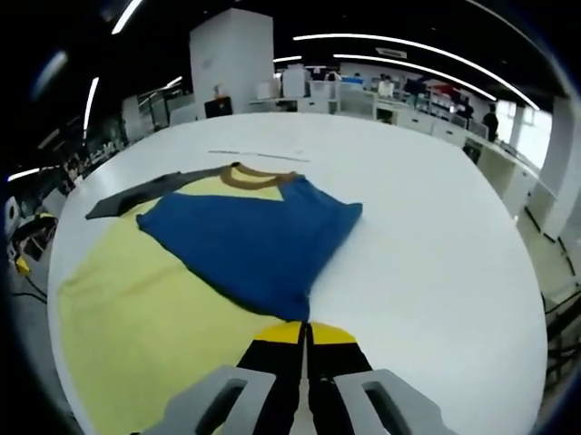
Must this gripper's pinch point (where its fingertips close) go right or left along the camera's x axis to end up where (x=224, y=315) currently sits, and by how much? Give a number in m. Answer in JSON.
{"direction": "left", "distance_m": 0.070}

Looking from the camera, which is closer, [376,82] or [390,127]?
[390,127]

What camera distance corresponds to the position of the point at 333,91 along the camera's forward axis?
179.2 cm

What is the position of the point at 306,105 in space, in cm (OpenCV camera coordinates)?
(5.4, -151.9, 191.9)

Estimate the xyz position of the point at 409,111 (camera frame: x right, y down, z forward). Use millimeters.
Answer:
(1148, -1296, 1509)

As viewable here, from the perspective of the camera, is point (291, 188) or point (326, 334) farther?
point (291, 188)

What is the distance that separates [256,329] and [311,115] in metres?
0.878

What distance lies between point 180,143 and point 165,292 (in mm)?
693

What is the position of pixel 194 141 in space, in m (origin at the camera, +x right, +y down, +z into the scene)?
(-0.387, -0.333, 0.562)

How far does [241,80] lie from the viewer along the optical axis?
2.079 meters

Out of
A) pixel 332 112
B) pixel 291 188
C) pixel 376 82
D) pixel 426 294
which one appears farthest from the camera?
pixel 376 82

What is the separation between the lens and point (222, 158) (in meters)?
0.382

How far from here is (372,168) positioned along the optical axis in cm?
32.0

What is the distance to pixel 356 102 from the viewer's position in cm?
168.7

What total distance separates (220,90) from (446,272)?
119.65 inches

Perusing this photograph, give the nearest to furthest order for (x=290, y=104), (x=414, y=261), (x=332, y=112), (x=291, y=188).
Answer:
(x=414, y=261)
(x=291, y=188)
(x=332, y=112)
(x=290, y=104)

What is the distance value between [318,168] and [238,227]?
0.187 meters

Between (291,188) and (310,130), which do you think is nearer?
(291,188)

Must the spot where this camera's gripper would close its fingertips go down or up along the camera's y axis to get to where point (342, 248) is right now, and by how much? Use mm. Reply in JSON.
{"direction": "up", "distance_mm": 41}

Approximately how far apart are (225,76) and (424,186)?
118.24 inches

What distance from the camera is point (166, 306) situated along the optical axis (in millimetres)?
130

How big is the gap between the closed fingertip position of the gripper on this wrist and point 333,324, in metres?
0.016

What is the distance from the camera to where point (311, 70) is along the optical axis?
3.506 meters

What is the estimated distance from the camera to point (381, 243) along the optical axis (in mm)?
186

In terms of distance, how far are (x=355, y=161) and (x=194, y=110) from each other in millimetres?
1847

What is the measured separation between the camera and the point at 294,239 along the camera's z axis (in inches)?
7.14

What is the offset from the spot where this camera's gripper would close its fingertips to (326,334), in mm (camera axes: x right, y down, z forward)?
(1, -3, -39)
